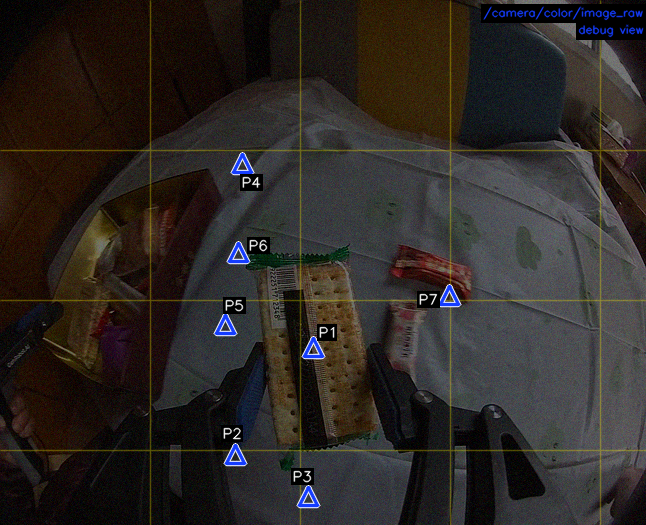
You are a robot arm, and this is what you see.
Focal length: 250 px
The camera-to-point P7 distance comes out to 21 cm.
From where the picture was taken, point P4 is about 35 cm away.
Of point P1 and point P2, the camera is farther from point P2.
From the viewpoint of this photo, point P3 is 14 cm away.
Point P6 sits 25 cm from the camera.
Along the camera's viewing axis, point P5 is 22 cm out.
